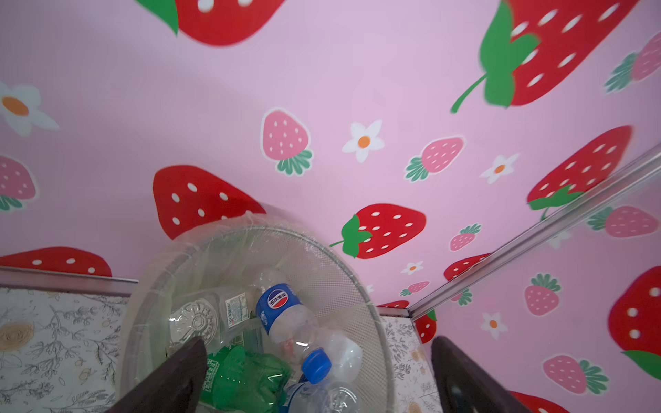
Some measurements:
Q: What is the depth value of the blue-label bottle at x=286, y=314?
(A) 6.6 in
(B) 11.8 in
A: B
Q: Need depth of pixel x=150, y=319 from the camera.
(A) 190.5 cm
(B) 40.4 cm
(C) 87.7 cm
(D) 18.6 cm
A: D
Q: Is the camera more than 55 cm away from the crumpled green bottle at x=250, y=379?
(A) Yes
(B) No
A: B
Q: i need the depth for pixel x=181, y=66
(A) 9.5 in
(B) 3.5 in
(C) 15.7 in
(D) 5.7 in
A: A
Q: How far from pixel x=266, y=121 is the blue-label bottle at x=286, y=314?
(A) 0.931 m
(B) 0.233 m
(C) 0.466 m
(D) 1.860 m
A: B
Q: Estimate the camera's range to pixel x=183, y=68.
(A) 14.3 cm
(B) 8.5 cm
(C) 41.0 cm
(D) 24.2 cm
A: D
